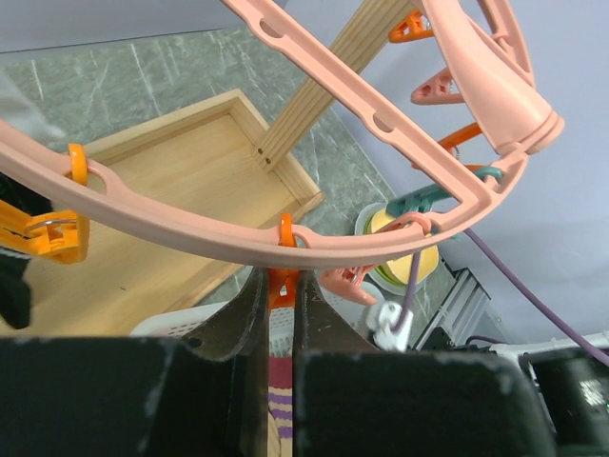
**Question:** Quick one: the spot at (222, 280) nearer the lens than the spot at (460, 111)? Format: JSON
**Answer:** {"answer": true}

**Question:** Between the orange clip at (282, 282) and the spot at (557, 232), which is at greater depth? Format: JSON
**Answer:** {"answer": "spot at (557, 232)"}

**Question:** How far does the camera sit from the spot at (354, 138)? I need it in centimeters. Format: JSON
**Answer:** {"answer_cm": 84.9}

**Question:** Of the spot at (40, 76) and the spot at (458, 434), which sits deeper in the scene? Format: JSON
**Answer:** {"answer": "spot at (40, 76)"}

**Question:** What's the depth to the spot at (497, 400)? I need it in centimeters. Format: JSON
**Answer:** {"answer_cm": 3.2}

**Question:** So how far is the spot at (222, 280) from the orange clip at (282, 282)? I need it in centimeters. Format: JSON
**Answer:** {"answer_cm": 37.4}

